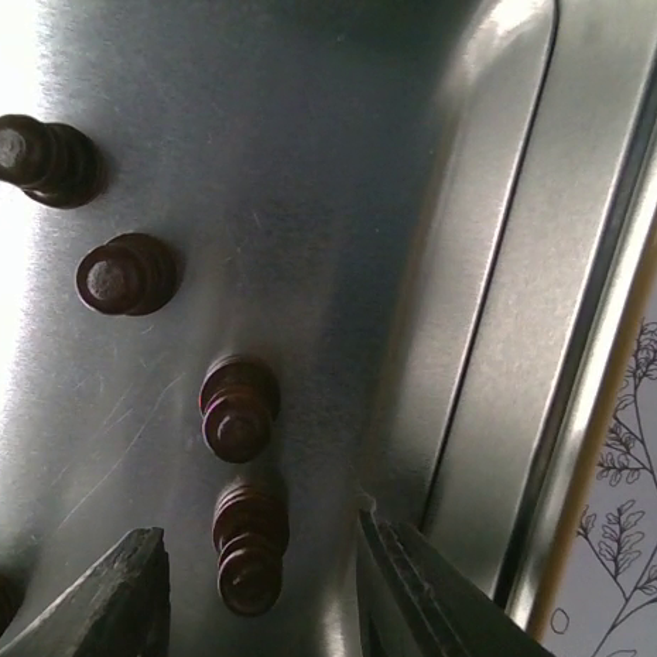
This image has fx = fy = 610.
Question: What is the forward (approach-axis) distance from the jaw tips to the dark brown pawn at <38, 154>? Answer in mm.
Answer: 24

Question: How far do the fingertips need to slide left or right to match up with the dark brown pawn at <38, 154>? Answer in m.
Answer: 0.037 to the left

